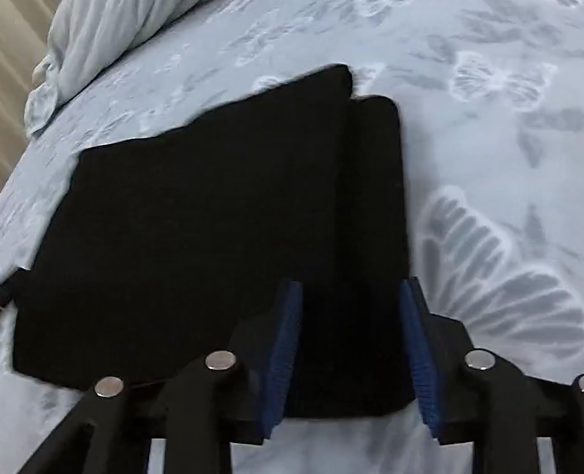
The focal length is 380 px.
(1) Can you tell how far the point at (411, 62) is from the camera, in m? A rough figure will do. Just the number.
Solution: 0.26
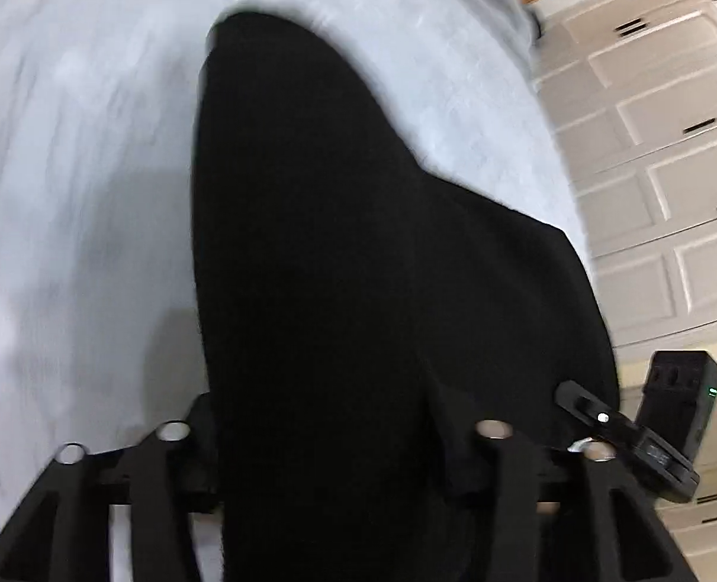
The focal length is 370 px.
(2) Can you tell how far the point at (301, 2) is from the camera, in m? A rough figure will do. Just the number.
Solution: 0.23
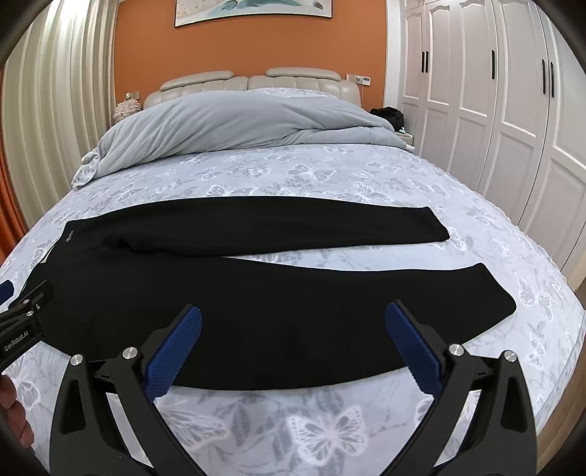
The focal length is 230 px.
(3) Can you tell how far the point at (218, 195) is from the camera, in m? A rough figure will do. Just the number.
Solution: 0.52
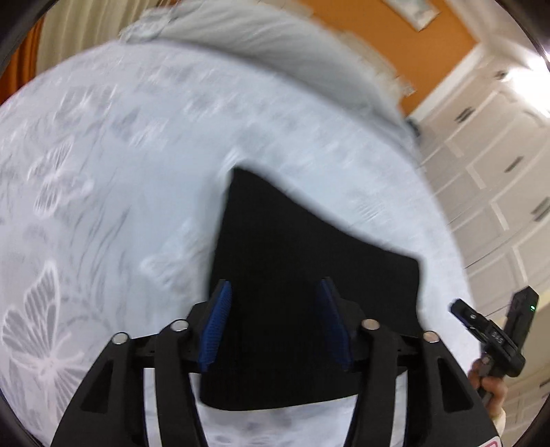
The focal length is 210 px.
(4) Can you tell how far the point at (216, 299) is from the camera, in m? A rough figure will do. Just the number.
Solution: 0.10
